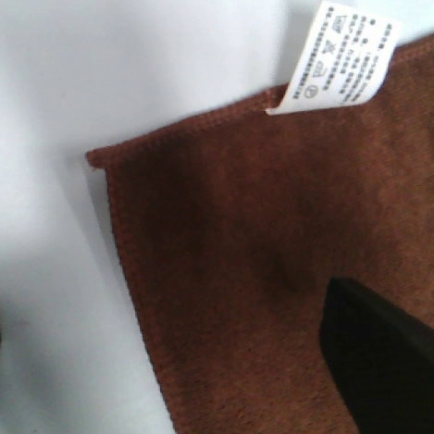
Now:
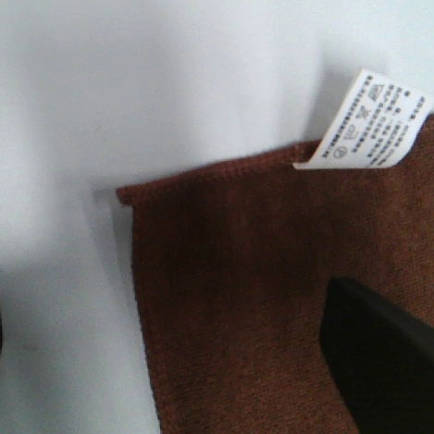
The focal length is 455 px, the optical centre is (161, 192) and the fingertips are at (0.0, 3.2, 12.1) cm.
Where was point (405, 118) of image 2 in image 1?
[374, 49]
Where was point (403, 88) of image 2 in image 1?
[368, 16]
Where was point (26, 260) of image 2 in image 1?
[18, 251]
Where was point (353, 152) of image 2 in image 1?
[324, 90]
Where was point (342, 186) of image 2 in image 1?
[319, 128]
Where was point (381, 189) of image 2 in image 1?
[360, 126]
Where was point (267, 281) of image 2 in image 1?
[252, 231]
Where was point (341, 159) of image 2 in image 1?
[313, 99]
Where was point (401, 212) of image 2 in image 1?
[383, 148]
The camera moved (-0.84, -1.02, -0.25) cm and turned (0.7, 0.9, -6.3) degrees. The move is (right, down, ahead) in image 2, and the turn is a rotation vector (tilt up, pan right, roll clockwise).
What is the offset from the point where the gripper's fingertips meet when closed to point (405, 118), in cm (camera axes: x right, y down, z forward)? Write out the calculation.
Same point in image 1: (374, 49)
Lens distortion: small
Corrected for the turn = (374, 49) rotated by (-0.7, -0.9, 6.3) degrees = (379, 80)
Parallax in y = 80 - 118 = -38 px
Pixels from centre = 80 - 192 = -112 px
Depth = (focal length × move down - pixels from centre × move ahead) / parallax = (455 × (-1.02) - (-112) × (-0.25)) / (-38) = (-464.1 - 28) / (-38) = -492.1 / (-38) = 13.0 cm
Right of the camera = (x - centre x) × depth / focal length = (405 - 161) × 13.0 / 455 = 7.0 cm
Down from the camera = (y - centre y) × depth / focal length = (118 - 192) × 13.0 / 455 = -2.1 cm
Offset = (right, down, depth) - fingertips = (7.0, -2.1, 13.0) - (0.0, 3.2, 12.1) = (7.0, -5.3, 0.9) cm
Between the fingers? no
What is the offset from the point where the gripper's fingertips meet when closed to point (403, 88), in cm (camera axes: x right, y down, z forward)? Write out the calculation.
Same point in image 1: (368, 16)
Lens distortion: small
Corrected for the turn = (368, 16) rotated by (-0.7, -0.9, 6.3) degrees = (376, 47)
Parallax in y = 47 - 88 = -41 px
Pixels from centre = 47 - 192 = -145 px
Depth = (focal length × move down - pixels from centre × move ahead) / parallax = (455 × (-1.02) - (-145) × (-0.25)) / (-41) = (-464.1 - 36.25) / (-41) = -500.35 / (-41) = 12.2 cm
Right of the camera = (x - centre x) × depth / focal length = (403 - 161) × 12.2 / 455 = 6.5 cm
Down from the camera = (y - centre y) × depth / focal length = (88 - 192) × 12.2 / 455 = -2.8 cm
Offset = (right, down, depth) - fingertips = (6.5, -2.8, 12.2) - (0.0, 3.2, 12.1) = (6.5, -6.0, 0.1) cm
Between the fingers? no
